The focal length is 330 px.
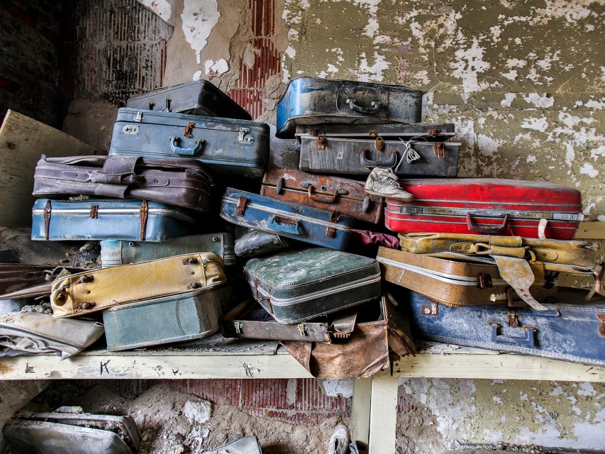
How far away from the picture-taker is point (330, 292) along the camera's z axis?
1.33 meters

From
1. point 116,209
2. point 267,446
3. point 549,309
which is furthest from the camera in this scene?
point 267,446

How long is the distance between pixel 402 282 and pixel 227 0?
229 cm

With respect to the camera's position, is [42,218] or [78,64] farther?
[78,64]

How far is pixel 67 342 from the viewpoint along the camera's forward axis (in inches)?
54.4

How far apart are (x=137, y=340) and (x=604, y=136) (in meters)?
2.96

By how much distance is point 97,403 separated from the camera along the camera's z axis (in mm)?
2262

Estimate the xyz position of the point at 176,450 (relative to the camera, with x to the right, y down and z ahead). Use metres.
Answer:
(-0.77, 1.37, 2.03)

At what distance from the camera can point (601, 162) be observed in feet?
6.98

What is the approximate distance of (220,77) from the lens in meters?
2.35

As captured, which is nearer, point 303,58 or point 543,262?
point 543,262

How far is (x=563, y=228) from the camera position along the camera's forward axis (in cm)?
142

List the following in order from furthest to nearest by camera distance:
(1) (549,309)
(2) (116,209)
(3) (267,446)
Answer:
(3) (267,446)
(2) (116,209)
(1) (549,309)

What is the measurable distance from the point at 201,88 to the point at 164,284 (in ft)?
3.48

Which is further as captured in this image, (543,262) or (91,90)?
(91,90)

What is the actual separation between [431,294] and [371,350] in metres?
0.34

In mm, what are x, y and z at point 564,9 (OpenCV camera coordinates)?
(1717, -1425, 2155)

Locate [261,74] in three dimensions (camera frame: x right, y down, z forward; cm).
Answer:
(-29, -108, 234)

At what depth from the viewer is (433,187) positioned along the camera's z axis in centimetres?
147

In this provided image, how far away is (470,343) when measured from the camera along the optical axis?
139 centimetres

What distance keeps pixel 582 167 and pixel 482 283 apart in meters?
1.54

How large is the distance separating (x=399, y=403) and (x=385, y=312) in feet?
4.13

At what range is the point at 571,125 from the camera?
2.15m
